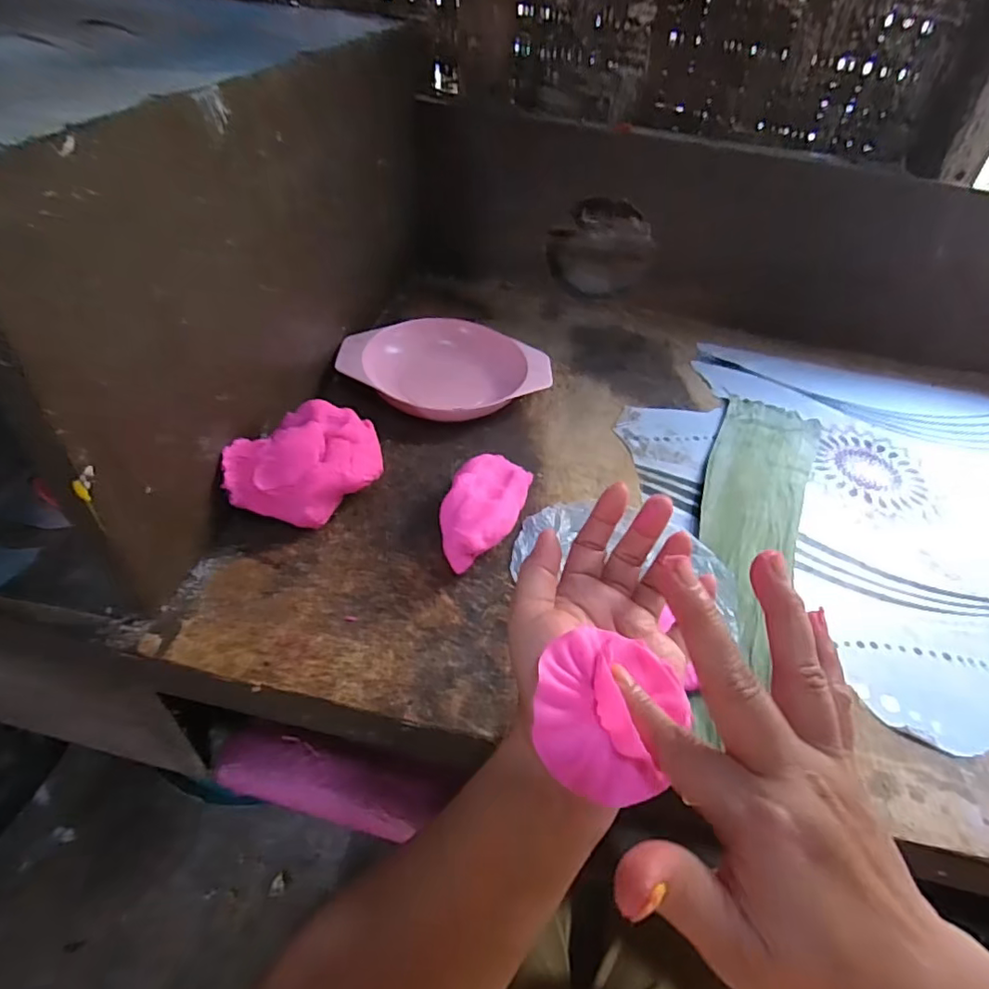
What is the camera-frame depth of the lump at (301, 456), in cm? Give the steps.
Edges: (230, 504), (374, 426)
Actual size parallel to the image plane ~ 11.5 cm
Size in pixels = sqrt((374 - 230)**2 + (504 - 426)**2) = 164 px
Focal length ~ 570 px
Distance = focal length * actual size / size in pixels = 570 * 11.5 / 164 = 40.0 cm
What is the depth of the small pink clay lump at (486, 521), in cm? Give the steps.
Edges: (508, 459), (453, 572)
Actual size parallel to the image plane ~ 9.2 cm
Size in pixels = sqrt((508 - 453)**2 + (572 - 459)**2) = 126 px
Distance = focal length * actual size / size in pixels = 570 * 9.2 / 126 = 41.6 cm
